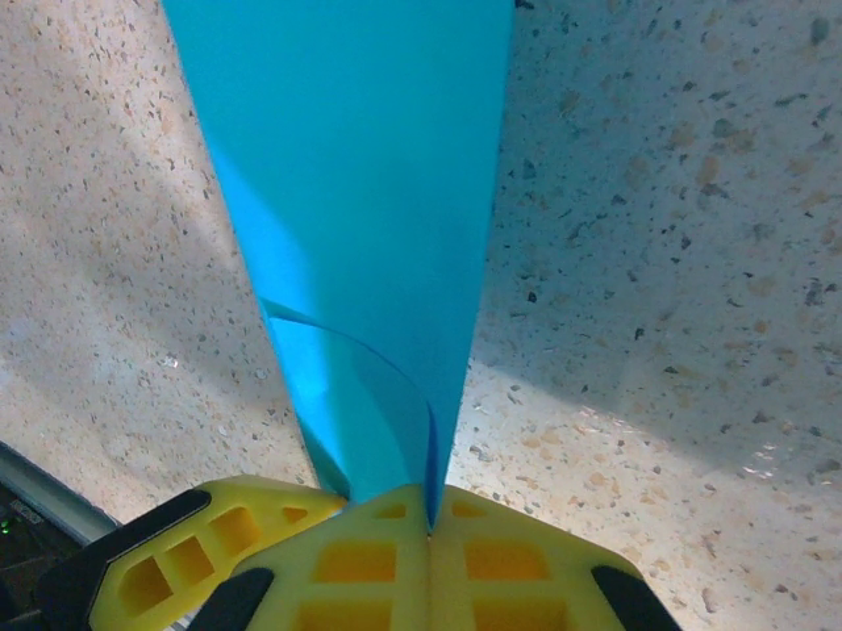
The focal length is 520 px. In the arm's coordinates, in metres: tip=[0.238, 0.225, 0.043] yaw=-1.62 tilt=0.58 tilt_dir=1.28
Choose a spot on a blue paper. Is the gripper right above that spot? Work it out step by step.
Blue paper: pixel (351, 112)
Spot straight below the gripper: (511, 426)
Gap right in the image ≈ -0.038 m
Gap up in the image ≈ 0.070 m
Image right, in the arm's axes = (cos(yaw), sin(yaw)) = (cos(-1.62), sin(-1.62)) = (-0.049, -0.999)
Image up, in the arm's axes = (-sin(yaw), cos(yaw)) = (0.999, -0.049)
Move = gap right × image right + gap up × image up = -0.038 × (-0.049, -0.999) + 0.070 × (0.999, -0.049) = (0.072, 0.035) m
Target = tip + move = (0.238, 0.225) + (0.072, 0.035) = (0.310, 0.260) m
Distance to move = √(0.072² + 0.035²) = 0.080 m
Lined up (within 0.02 m)? 0.080 ≥ 0.02, so no
